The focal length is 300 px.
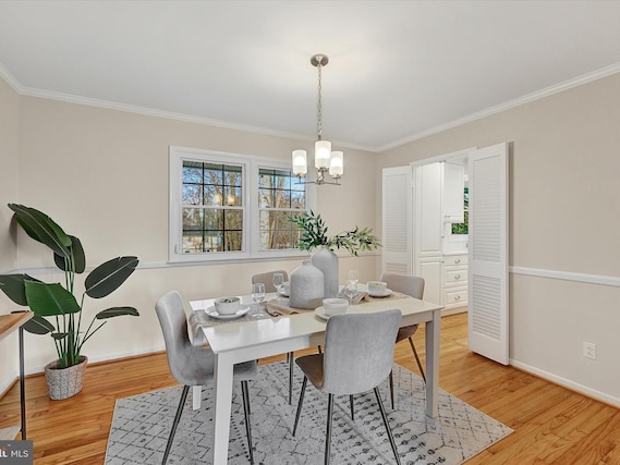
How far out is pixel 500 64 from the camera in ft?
7.44

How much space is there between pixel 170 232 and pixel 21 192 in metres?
1.25

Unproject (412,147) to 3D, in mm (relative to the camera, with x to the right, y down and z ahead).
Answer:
(1363, -1137, 4050)

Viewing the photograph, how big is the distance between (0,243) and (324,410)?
2.79 metres

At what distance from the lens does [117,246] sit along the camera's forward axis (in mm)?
2956

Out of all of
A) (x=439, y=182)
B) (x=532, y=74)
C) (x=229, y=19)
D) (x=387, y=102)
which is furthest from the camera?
(x=439, y=182)

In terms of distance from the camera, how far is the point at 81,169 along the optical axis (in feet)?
9.23

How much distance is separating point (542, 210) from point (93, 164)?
13.7 feet

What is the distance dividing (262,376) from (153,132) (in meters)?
2.66

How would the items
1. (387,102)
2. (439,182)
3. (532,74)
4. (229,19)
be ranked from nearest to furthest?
(229,19)
(532,74)
(387,102)
(439,182)

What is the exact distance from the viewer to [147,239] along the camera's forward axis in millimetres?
3092

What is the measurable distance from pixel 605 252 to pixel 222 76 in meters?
3.30

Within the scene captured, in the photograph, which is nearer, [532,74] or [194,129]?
[532,74]

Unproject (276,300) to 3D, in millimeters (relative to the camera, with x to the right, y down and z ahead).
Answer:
(-247, 488, 2181)

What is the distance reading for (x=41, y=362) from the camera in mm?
2696

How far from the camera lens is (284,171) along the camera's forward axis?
3.94 metres

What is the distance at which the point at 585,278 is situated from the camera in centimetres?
244

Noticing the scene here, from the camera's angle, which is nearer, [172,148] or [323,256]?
[323,256]

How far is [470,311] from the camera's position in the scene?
3.24 metres

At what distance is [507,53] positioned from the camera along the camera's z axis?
2122 mm

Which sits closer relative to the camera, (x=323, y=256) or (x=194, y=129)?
(x=323, y=256)

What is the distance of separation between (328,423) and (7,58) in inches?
128

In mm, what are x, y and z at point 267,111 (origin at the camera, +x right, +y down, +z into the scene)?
(-451, -1273, 3167)
